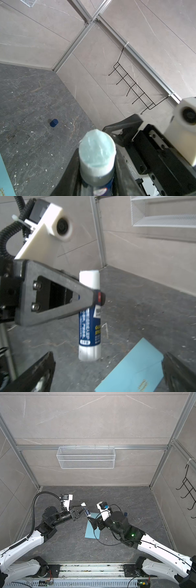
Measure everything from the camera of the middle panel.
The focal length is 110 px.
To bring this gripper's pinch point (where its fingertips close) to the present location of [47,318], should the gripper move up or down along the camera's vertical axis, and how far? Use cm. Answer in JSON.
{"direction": "up", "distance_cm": 2.6}

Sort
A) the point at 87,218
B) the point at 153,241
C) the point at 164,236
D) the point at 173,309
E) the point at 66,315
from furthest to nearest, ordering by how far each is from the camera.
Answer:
1. the point at 87,218
2. the point at 153,241
3. the point at 164,236
4. the point at 173,309
5. the point at 66,315

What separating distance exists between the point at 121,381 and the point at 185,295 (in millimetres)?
464

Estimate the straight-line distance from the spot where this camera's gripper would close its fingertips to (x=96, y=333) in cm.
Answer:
3.0

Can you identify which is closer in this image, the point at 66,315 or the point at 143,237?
the point at 66,315

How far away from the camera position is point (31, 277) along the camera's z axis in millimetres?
124

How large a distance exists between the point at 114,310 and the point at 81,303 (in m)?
0.42

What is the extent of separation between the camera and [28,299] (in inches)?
4.84

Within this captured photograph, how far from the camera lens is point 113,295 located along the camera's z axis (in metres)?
0.60

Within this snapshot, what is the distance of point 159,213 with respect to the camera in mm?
465

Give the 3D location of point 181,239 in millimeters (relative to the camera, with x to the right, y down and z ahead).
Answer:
(365, -221, 440)

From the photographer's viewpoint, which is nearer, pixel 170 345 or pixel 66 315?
pixel 66 315

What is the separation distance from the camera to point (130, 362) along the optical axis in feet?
1.13

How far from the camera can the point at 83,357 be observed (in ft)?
0.39

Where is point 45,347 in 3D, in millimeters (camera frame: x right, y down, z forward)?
(-204, 198, 454)

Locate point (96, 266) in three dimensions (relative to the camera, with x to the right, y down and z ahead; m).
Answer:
(-0.012, -0.205, 0.891)

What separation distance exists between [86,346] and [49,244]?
134 mm

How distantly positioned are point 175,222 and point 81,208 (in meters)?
0.53

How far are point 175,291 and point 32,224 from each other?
61.2cm

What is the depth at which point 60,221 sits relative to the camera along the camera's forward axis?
0.15m

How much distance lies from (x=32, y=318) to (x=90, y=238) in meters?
0.75

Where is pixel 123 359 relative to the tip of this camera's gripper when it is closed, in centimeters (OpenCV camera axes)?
(7.5, 15.3, 26.4)

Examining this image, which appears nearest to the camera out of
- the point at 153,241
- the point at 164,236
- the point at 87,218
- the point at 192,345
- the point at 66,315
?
the point at 66,315

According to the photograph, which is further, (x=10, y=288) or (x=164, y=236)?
(x=164, y=236)

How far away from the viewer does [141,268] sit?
0.67 m

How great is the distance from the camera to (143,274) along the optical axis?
0.68 meters

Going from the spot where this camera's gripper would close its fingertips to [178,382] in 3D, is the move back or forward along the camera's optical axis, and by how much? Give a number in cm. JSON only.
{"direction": "back", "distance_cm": 2.5}
